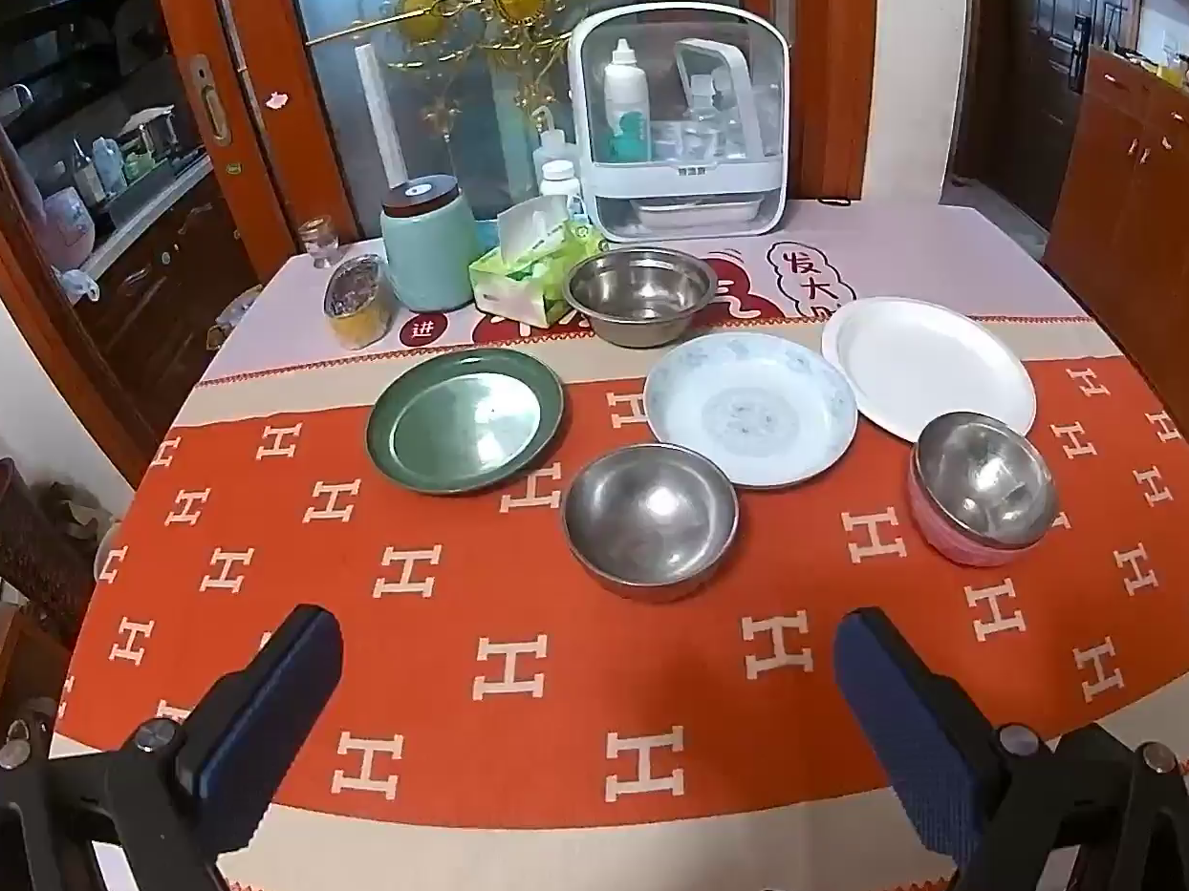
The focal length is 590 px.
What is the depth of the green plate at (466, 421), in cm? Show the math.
Actual span: about 18.0 cm
Edges: (366, 446), (565, 397)
Span in the image = sqrt((565 - 366)^2 + (446 - 397)^2) = 205 px
Depth = focal length * actual span / span in the image = 590 * 18.0 / 205 = 51.8 cm
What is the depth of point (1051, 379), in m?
0.485
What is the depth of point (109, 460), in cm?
113.0
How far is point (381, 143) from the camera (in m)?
0.673
